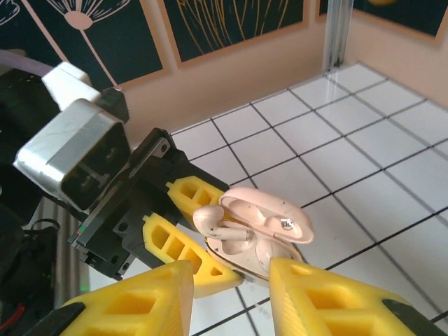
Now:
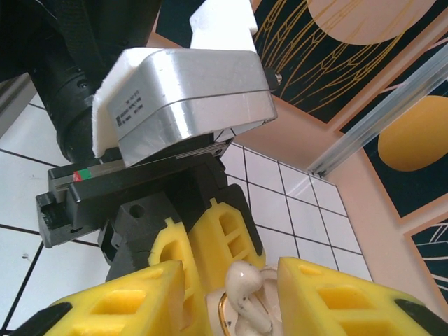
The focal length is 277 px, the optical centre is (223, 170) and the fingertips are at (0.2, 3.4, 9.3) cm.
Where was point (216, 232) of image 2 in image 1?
[183, 201]
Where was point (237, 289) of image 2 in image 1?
[202, 227]
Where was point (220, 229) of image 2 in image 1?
[184, 197]
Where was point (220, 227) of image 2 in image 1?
[185, 196]
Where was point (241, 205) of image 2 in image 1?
[194, 170]
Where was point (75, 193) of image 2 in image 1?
[82, 242]
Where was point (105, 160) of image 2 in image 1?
[91, 210]
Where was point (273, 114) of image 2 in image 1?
[113, 121]
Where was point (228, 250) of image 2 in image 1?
[198, 204]
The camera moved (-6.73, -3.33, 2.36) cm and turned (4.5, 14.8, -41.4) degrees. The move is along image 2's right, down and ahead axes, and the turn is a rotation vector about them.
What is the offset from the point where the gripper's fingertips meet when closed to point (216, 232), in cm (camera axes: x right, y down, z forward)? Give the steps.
In image 1: (183, 201)
Lens distortion: small
Corrected for the turn = (183, 201) rotated by (-4.5, -14.8, 41.4) degrees = (91, 161)
Disparity in x = 91 - 216 = -125 px
Pixels from centre = 91 - 223 = -132 px
Depth = (focal length * move right - pixels from centre * move ahead) / disparity = (277 * (-6.73) - (-132) * 2.36) / (-125) = (-1864.21 - (-311.52)) / (-125) = -1552.69 / (-125) = 12.4 cm
Right of the camera = (x - centre x) * depth / focal length = (216 - 223) * 12.4 / 277 = -0.3 cm
Down from the camera = (y - centre y) * depth / focal length = (232 - 170) * 12.4 / 277 = 2.8 cm
Offset = (right, down, depth) - fingertips = (-0.3, 2.8, 12.4) - (0.2, 3.4, 9.3) = (-0.5, -0.6, 3.1) cm
Would closing now pinch that exact spot? no
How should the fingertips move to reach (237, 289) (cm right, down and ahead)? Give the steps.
In image 1: (202, 227)
Lens distortion: small
Corrected for the turn = (202, 227) rotated by (-4.5, -14.8, 41.4) degrees = (88, 196)
Disparity in x = 88 - 237 = -149 px
Pixels from centre = 88 - 223 = -135 px
Depth = (focal length * move right - pixels from centre * move ahead) / disparity = (277 * (-6.73) - (-135) * 2.36) / (-149) = (-1864.21 - (-318.6)) / (-149) = -1545.61 / (-149) = 10.4 cm
Right of the camera = (x - centre x) * depth / focal length = (237 - 223) * 10.4 / 277 = 0.5 cm
Down from the camera = (y - centre y) * depth / focal length = (289 - 170) * 10.4 / 277 = 4.5 cm
Offset = (right, down, depth) - fingertips = (0.5, 4.5, 10.4) - (0.2, 3.4, 9.3) = (0.3, 1.1, 1.1) cm
Would closing now pinch that exact spot? maybe
